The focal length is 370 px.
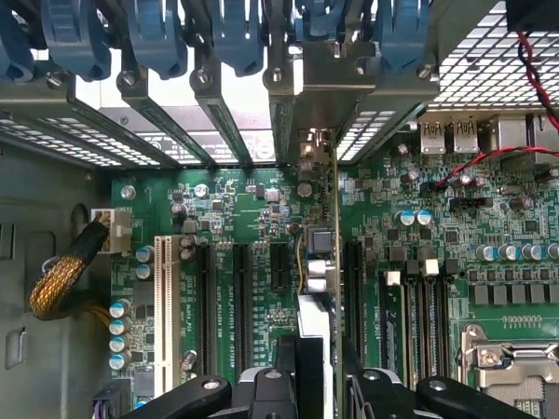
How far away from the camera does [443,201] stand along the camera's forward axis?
0.21m

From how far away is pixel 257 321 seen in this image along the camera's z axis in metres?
0.20

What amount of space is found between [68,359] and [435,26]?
0.676ft

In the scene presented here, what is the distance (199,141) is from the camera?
160 millimetres

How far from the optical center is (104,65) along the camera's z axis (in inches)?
3.76

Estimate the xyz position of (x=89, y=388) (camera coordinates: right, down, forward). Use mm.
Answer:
(-100, 95, 193)

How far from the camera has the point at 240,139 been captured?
15.4 cm

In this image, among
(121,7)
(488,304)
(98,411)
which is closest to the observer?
(121,7)

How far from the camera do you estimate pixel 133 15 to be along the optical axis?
86 millimetres

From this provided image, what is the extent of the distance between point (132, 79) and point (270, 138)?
11.2cm

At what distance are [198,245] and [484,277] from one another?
0.531 ft

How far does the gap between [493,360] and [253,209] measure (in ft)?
0.51

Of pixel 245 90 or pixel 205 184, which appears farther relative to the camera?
pixel 205 184

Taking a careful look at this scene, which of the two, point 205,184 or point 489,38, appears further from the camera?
point 205,184

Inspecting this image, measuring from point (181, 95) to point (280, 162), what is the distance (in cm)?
9.7

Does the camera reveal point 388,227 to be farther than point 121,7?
Yes

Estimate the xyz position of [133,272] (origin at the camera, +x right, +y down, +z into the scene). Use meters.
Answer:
(-0.082, 0.035, 0.206)

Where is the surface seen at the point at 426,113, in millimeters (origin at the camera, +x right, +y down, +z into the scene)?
(72, -48, 179)

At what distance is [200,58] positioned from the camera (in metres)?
0.10

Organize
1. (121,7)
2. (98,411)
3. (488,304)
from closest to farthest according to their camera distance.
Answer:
(121,7)
(98,411)
(488,304)

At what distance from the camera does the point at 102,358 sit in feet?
0.67

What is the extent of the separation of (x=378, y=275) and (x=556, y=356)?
106 mm

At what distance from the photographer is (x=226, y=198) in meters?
0.21
